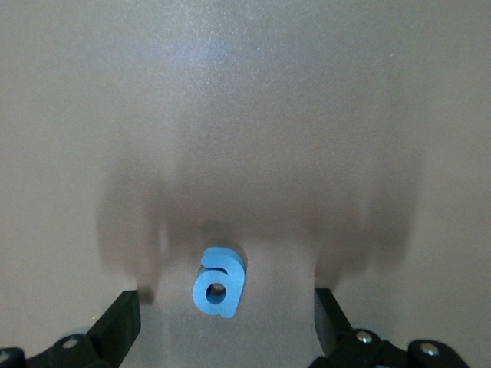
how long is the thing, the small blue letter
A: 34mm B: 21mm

A

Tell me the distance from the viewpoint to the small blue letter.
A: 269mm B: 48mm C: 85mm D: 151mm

D

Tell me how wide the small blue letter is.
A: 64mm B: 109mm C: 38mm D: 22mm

D

